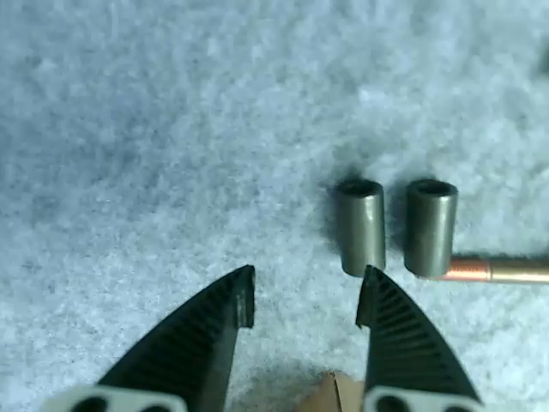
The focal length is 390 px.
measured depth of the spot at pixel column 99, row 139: 14 cm
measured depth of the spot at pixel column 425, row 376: 8 cm
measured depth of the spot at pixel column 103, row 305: 17 cm
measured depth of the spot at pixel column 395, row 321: 10 cm
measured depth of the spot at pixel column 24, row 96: 13 cm
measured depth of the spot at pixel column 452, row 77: 14 cm
